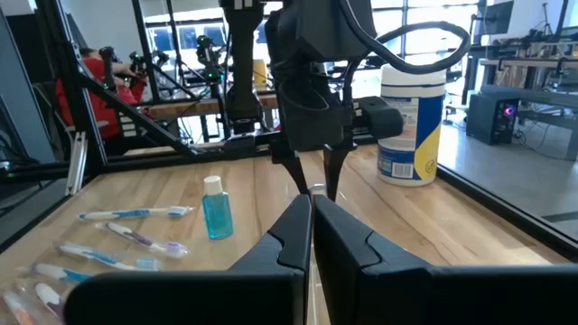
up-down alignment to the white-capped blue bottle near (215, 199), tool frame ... 13.4 cm down.
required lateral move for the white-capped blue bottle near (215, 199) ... Left.
